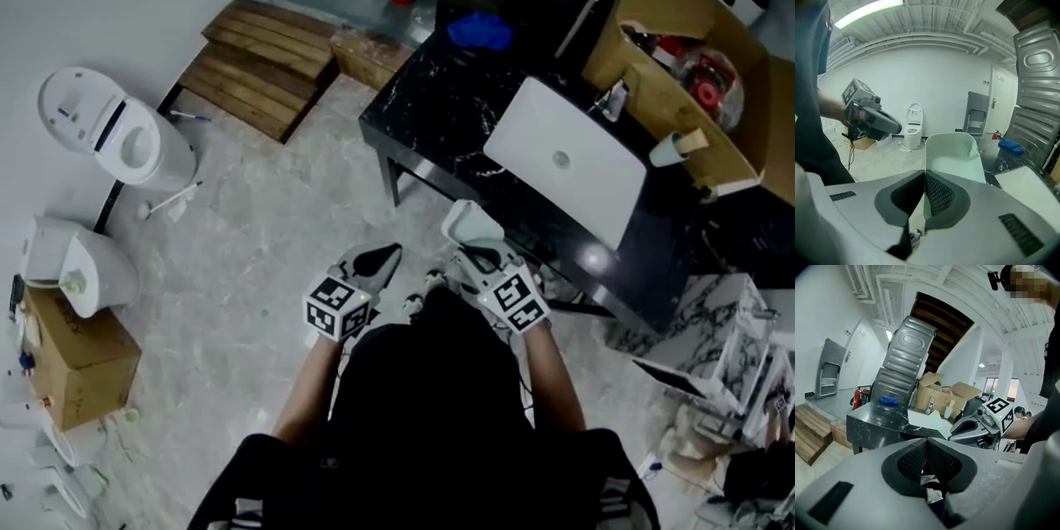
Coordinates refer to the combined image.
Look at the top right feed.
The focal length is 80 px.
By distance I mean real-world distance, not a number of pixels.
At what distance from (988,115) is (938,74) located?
1800 mm

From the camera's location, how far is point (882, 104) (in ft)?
6.07

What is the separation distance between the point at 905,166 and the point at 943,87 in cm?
192.6

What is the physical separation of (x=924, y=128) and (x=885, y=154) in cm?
115.9

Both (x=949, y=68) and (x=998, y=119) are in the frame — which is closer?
(x=949, y=68)

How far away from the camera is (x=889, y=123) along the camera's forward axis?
0.555ft

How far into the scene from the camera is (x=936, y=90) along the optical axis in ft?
5.82

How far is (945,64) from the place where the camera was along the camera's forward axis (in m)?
1.53

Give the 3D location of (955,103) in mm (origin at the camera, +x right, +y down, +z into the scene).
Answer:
(715, -753, 1885)

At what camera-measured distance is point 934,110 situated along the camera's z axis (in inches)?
76.79

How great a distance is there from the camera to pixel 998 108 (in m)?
1.91

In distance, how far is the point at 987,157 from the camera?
294mm

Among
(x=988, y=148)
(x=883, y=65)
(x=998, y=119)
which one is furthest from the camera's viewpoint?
(x=998, y=119)

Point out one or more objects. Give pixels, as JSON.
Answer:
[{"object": "sink", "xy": [1026, 195]}, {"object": "soap dish", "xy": [951, 154]}]

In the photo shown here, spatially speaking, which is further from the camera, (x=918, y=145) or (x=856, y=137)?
(x=918, y=145)

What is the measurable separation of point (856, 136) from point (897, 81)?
2.02m

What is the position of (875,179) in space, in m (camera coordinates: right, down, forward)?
(-0.810, 0.729, 0.987)

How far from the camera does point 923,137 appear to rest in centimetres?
219.9
